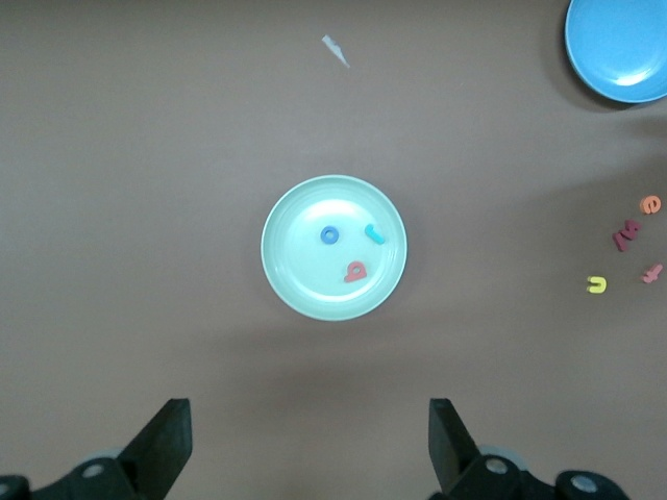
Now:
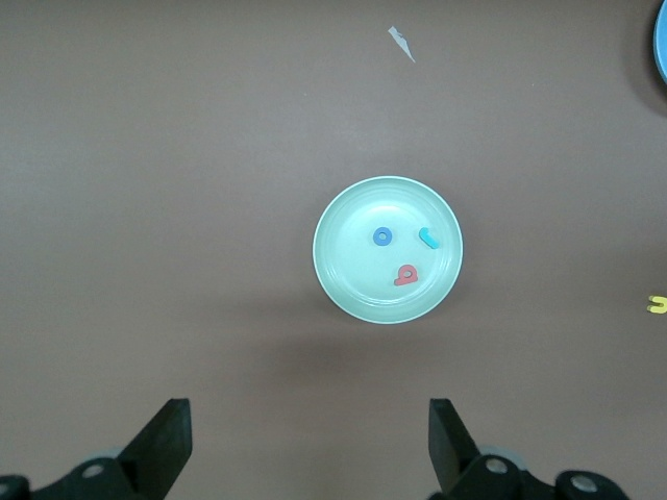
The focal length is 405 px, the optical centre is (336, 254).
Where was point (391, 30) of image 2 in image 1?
[325, 39]
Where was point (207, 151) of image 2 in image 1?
[153, 162]
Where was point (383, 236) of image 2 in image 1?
[330, 235]
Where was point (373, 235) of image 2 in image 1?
[320, 235]
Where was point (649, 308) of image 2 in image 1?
[589, 289]
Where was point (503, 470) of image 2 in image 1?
on the gripper
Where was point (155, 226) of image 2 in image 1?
[104, 238]
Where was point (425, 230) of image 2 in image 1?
[371, 226]
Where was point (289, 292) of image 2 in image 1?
[242, 296]
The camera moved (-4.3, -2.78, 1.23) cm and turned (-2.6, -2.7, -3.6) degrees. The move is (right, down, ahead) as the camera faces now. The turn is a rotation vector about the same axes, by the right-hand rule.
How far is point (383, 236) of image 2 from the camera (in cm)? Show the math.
In image 1: (330, 235)
Lens distortion: small
With the camera's turn undone = (330, 235) rotated by (2.6, 2.7, 3.6) degrees = (351, 217)
Shift in x = 351 - 383 = -32 px
Pixels from centre = 351 - 336 = 15 px
Depth = (focal length * move right - pixels from centre * move ahead) / shift = (405 * (-4.3) - 15 * 1.23) / (-32) = (-1741.5 - 18.45) / (-32) = -1759.95 / (-32) = 55.0 cm
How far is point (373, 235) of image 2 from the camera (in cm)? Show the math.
In image 1: (320, 235)
Lens distortion: small
With the camera's turn undone = (320, 235) rotated by (2.6, 2.7, 3.6) degrees = (341, 216)
Shift in x = 341 - 373 = -32 px
Pixels from centre = 341 - 336 = 5 px
Depth = (focal length * move right - pixels from centre * move ahead) / shift = (405 * (-4.3) - 5 * 1.23) / (-32) = (-1741.5 - 6.15) / (-32) = -1747.65 / (-32) = 54.6 cm
